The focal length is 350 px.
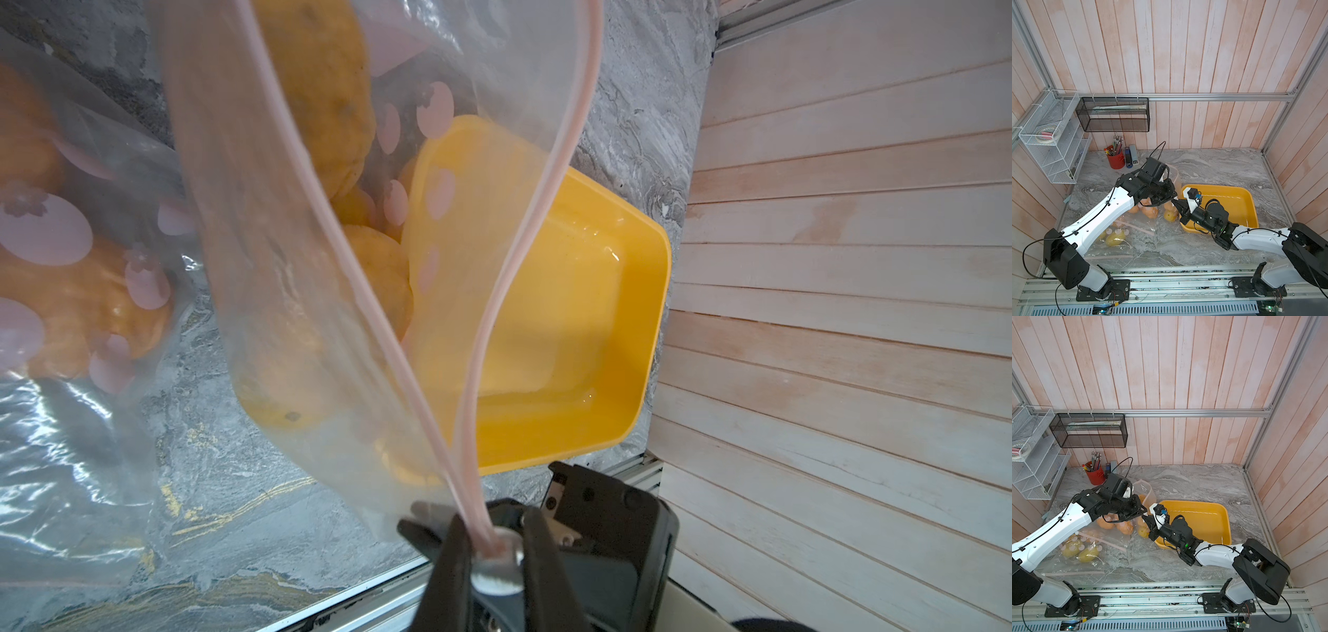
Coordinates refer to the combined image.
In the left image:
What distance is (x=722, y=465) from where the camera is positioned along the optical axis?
61.0 centimetres

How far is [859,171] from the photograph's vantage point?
1.570 feet

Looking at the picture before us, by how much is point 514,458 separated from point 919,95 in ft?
2.114

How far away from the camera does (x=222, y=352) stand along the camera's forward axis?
22.6cm

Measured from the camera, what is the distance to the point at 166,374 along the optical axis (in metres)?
0.211

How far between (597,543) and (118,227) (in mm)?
240

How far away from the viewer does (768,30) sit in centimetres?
54.6

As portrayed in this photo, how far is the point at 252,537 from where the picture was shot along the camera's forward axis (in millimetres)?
256

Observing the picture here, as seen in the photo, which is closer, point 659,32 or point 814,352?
point 659,32

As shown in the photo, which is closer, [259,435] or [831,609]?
[259,435]

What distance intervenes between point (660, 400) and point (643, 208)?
363mm

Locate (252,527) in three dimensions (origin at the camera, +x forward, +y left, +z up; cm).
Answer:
(25.5, 17.6, -13.8)

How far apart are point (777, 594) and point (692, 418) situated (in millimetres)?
269

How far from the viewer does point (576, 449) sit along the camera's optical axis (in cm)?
36.8

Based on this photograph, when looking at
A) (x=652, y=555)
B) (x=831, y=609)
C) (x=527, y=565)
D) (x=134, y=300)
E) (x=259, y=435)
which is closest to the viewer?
(x=527, y=565)

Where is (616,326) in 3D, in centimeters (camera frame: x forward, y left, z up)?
(46.5, -15.7, -0.3)

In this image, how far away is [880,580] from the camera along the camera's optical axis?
470mm
